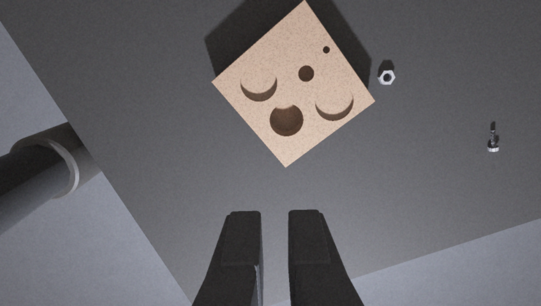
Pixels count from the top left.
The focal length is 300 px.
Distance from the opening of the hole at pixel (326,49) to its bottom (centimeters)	0.9 centimeters
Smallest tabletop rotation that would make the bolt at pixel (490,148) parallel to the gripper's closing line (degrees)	76 deg
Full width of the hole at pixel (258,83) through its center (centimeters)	4.2 centimeters
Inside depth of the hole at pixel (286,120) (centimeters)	2.3 centimeters
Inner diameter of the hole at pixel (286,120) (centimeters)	4.0 centimeters
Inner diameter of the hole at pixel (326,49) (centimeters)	0.8 centimeters
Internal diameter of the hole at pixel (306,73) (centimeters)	1.8 centimeters
